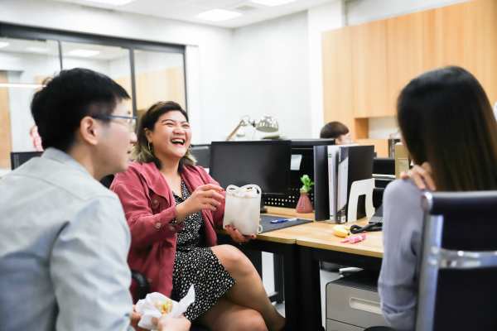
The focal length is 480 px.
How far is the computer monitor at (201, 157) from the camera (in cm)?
393.6
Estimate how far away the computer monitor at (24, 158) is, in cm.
343.6
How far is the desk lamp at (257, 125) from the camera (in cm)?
330.6
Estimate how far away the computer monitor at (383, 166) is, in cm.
280.5
